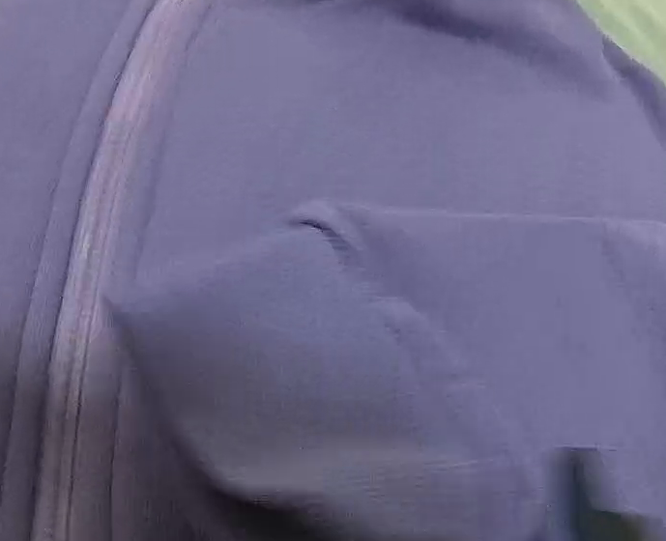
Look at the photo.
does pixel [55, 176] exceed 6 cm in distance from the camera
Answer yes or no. yes
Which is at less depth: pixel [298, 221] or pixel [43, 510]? Pixel [43, 510] is closer to the camera.
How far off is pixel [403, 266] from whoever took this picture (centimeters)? About 14.5 cm.
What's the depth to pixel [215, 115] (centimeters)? 14.5 cm or so.
